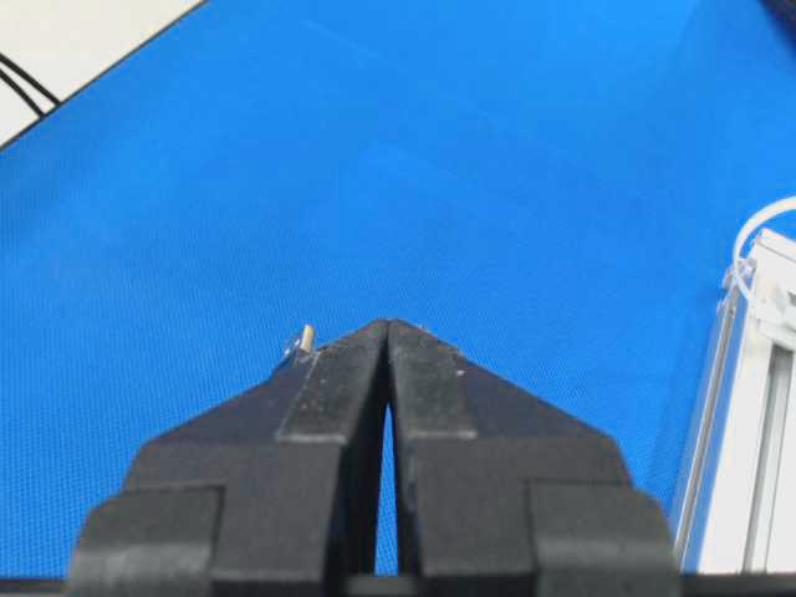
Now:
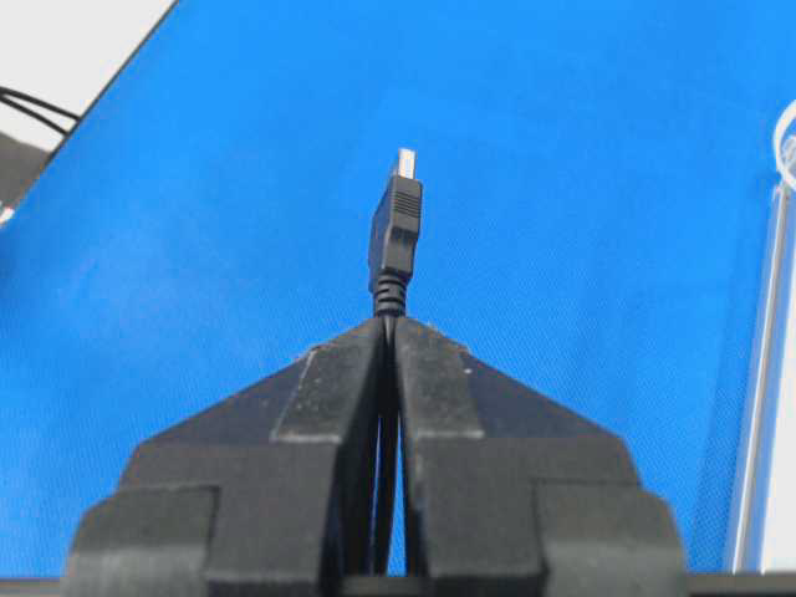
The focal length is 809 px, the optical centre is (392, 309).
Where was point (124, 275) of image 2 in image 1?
[78, 254]
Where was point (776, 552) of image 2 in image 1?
out of view
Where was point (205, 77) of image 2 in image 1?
[201, 89]
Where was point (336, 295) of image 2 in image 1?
[292, 319]
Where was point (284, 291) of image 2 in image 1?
[239, 304]
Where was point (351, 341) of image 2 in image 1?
on the gripper
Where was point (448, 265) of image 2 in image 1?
[407, 314]
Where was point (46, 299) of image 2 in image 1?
out of view
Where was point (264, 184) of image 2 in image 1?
[239, 200]
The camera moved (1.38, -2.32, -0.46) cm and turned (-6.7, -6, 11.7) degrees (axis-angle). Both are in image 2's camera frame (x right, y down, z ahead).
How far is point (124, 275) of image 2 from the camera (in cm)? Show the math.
Same point in image 1: (78, 254)
Lens distortion: small
Without the rotation = (78, 254) rotated by (6.7, 6, -11.7) degrees = (155, 217)
Shift in y = 217 − 275 = -58 px
Pixels from centre = 217 − 309 = -92 px
Depth = (focal length × move down − pixels from centre × move ahead) / shift = (809 × (-2.32) − (-92) × (-0.46)) / (-58) = (-1876.88 − 42.32) / (-58) = -1919.2 / (-58) = 33.1 cm
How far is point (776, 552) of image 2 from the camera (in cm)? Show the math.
Same point in image 1: out of view, so can't triangulate
Depth ≈ 25.0 cm
